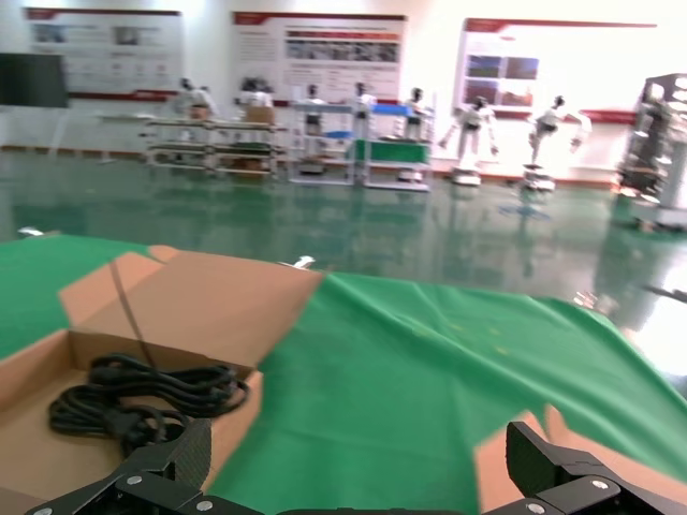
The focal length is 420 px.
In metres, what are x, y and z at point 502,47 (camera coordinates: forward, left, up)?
(4.641, -1.750, 2.359)

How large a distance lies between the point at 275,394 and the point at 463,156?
4.810 meters

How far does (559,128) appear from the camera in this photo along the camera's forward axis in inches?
186.64

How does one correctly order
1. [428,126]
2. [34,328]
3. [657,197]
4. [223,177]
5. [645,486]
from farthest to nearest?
[223,177] > [428,126] > [657,197] > [34,328] > [645,486]

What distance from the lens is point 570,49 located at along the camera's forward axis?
4.524m

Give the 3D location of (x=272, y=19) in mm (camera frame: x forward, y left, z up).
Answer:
(5067, 893, 2913)

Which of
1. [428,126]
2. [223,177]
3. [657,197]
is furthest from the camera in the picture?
[223,177]

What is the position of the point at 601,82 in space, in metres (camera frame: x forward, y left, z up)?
(4.555, -2.804, 1.945)

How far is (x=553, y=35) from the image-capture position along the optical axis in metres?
4.519

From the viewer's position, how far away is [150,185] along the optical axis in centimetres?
451.4

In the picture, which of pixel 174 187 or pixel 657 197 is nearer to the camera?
pixel 657 197

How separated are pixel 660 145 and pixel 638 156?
29.2cm

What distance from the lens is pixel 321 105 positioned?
4.710m

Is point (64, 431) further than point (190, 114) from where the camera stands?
No

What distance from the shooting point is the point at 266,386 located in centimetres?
48.0

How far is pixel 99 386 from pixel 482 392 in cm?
41.6

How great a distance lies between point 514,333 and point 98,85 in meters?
6.411

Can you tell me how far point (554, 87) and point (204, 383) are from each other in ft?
17.519

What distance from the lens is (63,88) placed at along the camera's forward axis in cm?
492.5

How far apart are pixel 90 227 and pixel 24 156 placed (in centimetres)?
356.5

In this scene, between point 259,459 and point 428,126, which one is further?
point 428,126

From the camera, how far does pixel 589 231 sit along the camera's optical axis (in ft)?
11.983

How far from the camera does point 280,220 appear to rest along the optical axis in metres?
3.591
